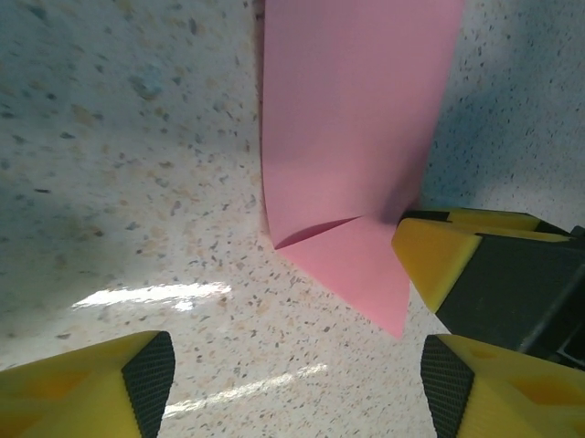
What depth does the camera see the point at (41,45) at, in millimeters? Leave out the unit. 79
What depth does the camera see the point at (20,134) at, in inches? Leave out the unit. 3.2
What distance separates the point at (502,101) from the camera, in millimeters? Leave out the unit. 211
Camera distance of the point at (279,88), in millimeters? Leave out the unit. 119
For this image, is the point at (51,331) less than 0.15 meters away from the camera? yes
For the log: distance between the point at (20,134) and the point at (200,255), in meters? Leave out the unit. 0.060
